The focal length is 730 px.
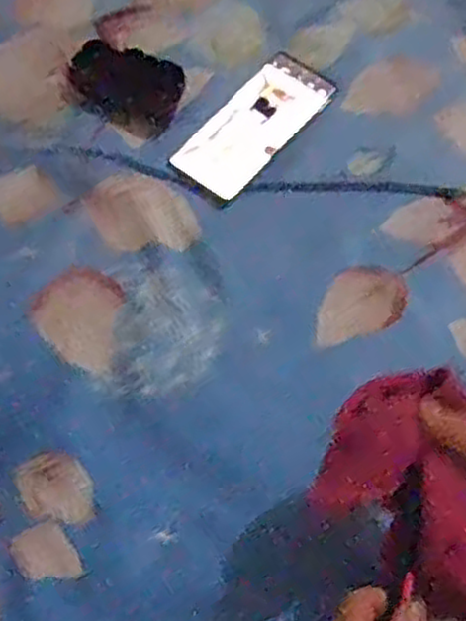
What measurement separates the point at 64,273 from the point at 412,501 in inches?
14.23

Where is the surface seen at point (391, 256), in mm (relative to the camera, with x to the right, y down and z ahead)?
(134, -43, 627)

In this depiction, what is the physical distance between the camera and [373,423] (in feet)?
1.479

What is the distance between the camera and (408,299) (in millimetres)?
607

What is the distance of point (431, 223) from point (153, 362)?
0.866 feet

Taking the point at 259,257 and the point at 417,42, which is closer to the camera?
the point at 259,257

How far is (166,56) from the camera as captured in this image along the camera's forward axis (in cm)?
75.0

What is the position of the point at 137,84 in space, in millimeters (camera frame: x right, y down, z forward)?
(-89, -207, 732)

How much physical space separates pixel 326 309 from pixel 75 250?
222 millimetres

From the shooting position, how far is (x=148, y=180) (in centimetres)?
68.4

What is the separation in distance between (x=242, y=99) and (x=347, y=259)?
0.199 metres

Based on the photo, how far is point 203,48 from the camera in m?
0.755

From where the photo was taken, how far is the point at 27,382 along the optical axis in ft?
1.875

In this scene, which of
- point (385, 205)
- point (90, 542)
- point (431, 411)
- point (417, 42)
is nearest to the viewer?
point (431, 411)

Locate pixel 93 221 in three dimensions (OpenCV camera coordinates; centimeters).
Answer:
(-12.2, -7.5, 66.8)

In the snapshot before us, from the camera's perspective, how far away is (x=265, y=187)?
678 mm

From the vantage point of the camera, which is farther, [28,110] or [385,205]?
[28,110]

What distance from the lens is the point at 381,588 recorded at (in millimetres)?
398

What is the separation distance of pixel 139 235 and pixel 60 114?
15.9 centimetres

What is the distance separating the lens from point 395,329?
60.6 centimetres

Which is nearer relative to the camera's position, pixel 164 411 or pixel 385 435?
pixel 385 435

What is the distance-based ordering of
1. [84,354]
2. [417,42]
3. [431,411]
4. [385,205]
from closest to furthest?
[431,411], [84,354], [385,205], [417,42]

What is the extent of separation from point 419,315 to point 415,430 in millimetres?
187
